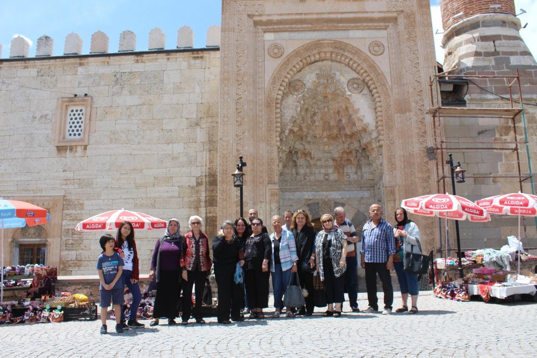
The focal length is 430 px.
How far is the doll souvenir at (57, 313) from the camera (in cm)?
669.5
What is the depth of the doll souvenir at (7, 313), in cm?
675.0
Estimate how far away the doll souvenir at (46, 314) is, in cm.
671.5
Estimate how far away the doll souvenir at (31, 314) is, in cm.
675.4
